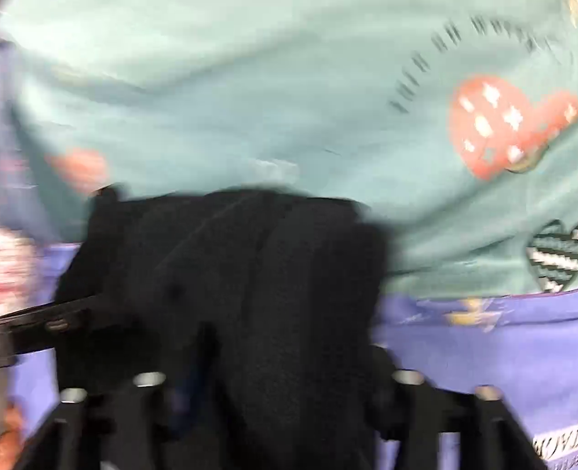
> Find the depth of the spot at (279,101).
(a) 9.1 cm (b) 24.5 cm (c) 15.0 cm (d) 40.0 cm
(b) 24.5 cm
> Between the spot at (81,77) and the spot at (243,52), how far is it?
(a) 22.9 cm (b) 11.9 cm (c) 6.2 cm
(a) 22.9 cm
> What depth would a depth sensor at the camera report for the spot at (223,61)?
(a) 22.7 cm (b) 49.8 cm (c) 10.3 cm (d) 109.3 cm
(a) 22.7 cm
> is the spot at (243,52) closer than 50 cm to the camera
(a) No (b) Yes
(b) Yes
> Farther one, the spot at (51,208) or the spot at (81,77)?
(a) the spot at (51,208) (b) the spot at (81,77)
(a) the spot at (51,208)
